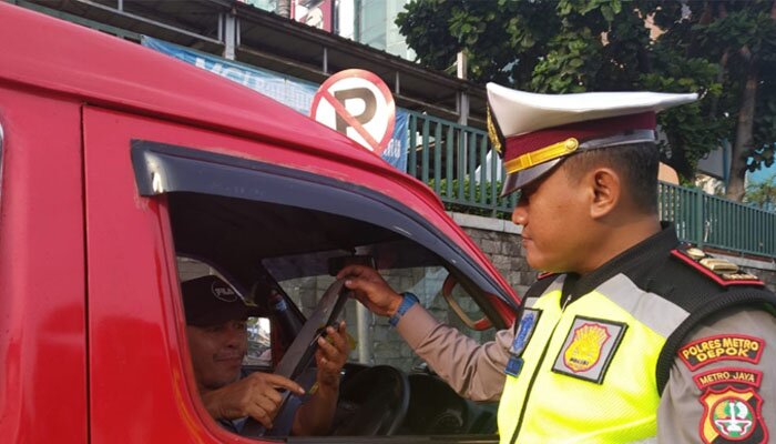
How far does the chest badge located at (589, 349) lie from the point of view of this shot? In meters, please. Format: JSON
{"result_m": 1.46}
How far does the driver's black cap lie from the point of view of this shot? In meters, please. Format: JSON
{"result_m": 2.06}
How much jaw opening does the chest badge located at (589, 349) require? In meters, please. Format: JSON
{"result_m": 0.08}
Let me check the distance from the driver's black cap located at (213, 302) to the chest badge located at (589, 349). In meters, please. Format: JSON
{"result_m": 0.88}
